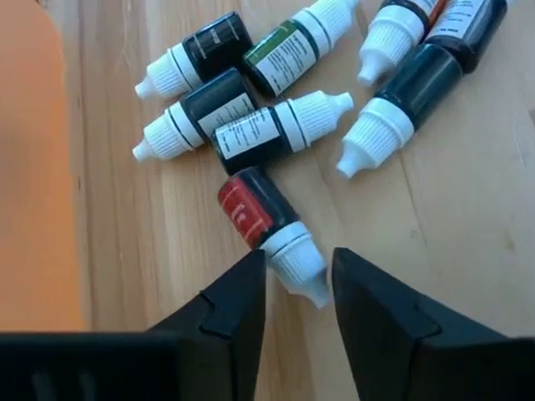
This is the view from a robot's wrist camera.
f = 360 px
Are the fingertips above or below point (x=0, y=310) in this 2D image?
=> above
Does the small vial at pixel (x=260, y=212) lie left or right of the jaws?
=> left
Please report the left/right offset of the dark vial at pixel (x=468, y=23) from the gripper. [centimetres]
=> right by 5.1 cm
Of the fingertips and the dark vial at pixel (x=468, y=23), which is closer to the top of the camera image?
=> the dark vial at pixel (x=468, y=23)
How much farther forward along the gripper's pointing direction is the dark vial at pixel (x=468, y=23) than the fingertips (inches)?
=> 1.0 in
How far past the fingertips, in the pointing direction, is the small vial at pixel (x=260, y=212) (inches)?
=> 0.2 in
